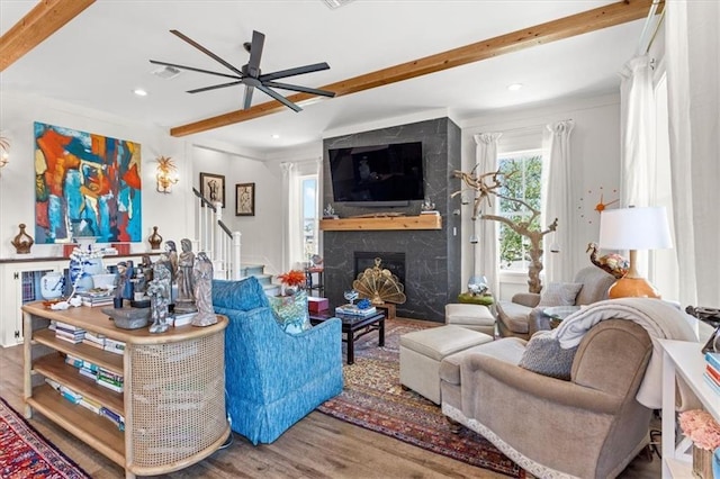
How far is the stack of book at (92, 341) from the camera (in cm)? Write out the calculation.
Endpoints: (84, 337), (104, 342)
Real span ≈ 12.6 cm
Apparent span = √((104 - 84)² + (342 - 337)²) = 21 px
Focal length ≈ 360 px
Distance from the camera = focal length · real span / apparent span = 360 · 12.6 / 21 = 216.0 cm
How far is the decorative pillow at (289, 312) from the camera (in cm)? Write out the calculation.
Endpoints: (287, 295), (294, 334)
Real span ≈ 26.8 cm
Apparent span = √((294 - 287)² + (334 - 295)²) = 40 px
Distance from the camera = focal length · real span / apparent span = 360 · 26.8 / 40 = 241.2 cm
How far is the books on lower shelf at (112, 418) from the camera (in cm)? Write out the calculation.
Endpoints: (100, 408), (124, 428)
Real span ≈ 18.4 cm
Apparent span = √((124 - 100)² + (428 - 408)²) = 31 px
Distance from the camera = focal length · real span / apparent span = 360 · 18.4 / 31 = 213.7 cm
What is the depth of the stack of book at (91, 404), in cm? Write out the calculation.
Endpoints: (78, 400), (100, 413)
Real span ≈ 15.7 cm
Apparent span = √((100 - 78)² + (413 - 400)²) = 26 px
Distance from the camera = focal length · real span / apparent span = 360 · 15.7 / 26 = 217.4 cm
